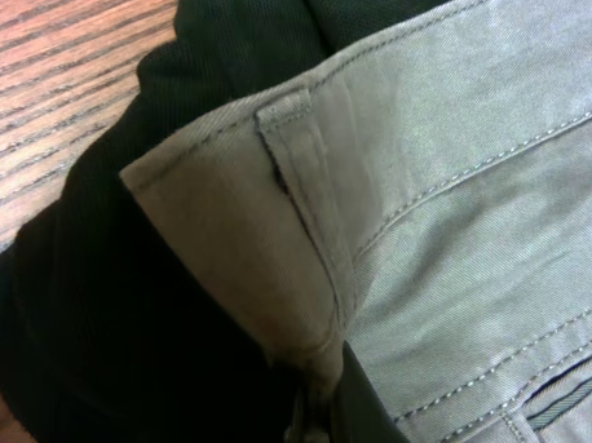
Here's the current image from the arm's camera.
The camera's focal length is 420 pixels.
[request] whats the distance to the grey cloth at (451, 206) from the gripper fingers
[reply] 5.0 centimeters
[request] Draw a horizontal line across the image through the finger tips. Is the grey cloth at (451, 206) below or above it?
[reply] above
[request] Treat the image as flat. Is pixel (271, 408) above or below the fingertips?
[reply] below
